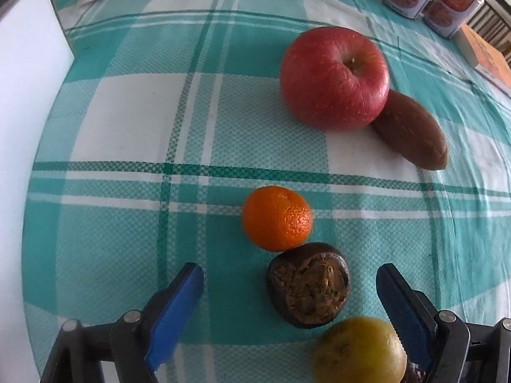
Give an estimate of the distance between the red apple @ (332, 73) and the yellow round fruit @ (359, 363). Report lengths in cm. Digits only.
13.5

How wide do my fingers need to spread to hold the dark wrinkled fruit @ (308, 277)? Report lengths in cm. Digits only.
3.9

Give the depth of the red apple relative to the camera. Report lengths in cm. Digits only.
11.1

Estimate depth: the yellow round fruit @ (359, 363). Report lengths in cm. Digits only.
8.3

